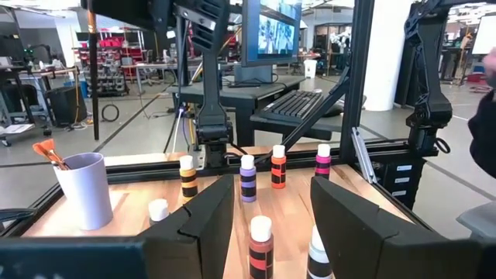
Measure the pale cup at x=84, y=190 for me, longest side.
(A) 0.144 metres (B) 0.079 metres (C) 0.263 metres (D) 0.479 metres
(A)

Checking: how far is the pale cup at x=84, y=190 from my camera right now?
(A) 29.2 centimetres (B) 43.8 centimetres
(B)

